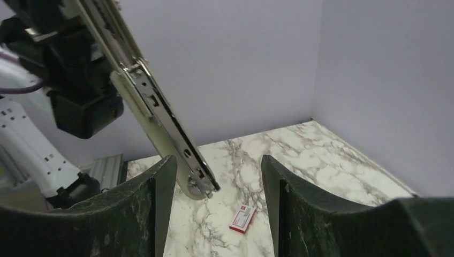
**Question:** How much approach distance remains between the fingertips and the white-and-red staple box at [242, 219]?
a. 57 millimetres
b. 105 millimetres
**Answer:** b. 105 millimetres

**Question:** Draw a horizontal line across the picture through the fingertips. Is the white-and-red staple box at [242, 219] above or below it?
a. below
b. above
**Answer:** a. below

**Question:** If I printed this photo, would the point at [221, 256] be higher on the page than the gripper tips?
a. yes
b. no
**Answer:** b. no

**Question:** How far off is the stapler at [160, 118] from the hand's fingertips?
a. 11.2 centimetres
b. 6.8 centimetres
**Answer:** b. 6.8 centimetres

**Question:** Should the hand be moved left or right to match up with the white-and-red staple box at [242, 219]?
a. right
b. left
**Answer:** a. right

